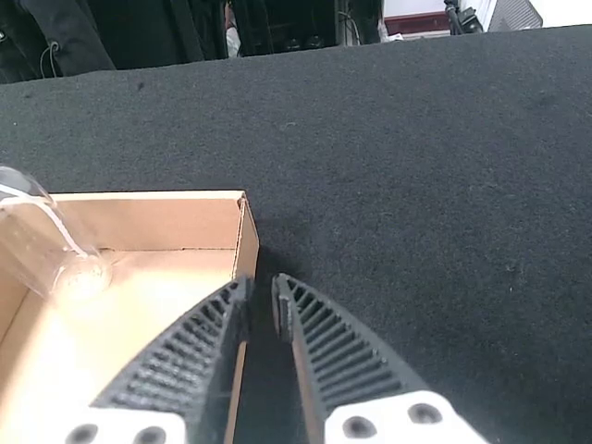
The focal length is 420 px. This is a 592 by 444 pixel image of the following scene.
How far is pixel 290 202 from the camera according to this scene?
296mm

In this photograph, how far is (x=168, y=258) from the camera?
27.7 centimetres

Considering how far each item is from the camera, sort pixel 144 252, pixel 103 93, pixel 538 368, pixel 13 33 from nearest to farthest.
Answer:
pixel 538 368 < pixel 144 252 < pixel 103 93 < pixel 13 33

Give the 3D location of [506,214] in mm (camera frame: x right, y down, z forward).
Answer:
(132, -5, 273)

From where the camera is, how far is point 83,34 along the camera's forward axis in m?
0.56

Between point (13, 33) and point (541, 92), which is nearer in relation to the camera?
point (541, 92)

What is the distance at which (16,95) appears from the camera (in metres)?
0.40

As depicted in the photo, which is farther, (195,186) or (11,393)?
(195,186)

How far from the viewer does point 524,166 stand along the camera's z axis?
29.4 centimetres

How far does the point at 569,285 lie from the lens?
24.1 cm

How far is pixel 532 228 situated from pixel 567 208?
0.03m

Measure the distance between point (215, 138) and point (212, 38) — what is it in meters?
0.61

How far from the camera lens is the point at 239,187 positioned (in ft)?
1.01

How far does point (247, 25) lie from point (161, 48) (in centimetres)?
49.8

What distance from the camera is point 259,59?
1.304 feet

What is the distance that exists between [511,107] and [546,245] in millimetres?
128

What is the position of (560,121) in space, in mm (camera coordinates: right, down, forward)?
(193, -76, 316)

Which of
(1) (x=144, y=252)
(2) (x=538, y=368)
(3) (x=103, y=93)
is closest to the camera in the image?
(2) (x=538, y=368)

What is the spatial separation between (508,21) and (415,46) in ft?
1.87

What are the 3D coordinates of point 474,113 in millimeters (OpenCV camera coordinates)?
(134, -86, 330)

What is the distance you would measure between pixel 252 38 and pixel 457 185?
106.9 centimetres

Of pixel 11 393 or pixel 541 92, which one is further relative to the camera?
pixel 541 92

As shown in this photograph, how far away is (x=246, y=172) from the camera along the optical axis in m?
0.32
